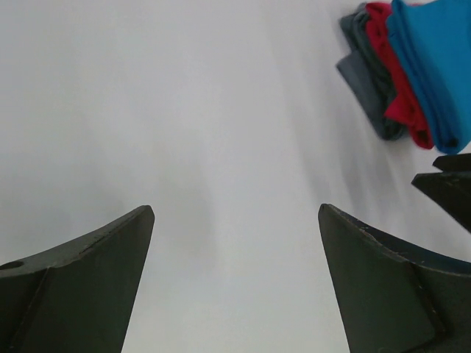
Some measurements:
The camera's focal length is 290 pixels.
Query: I need the approach-axis distance from the fingertips to the blue cloth @ column 429, row 33.
Result: 27.6 cm
Query: Looking at the gripper, is the blue cloth @ column 429, row 33 off to its left or its right?
Result: right
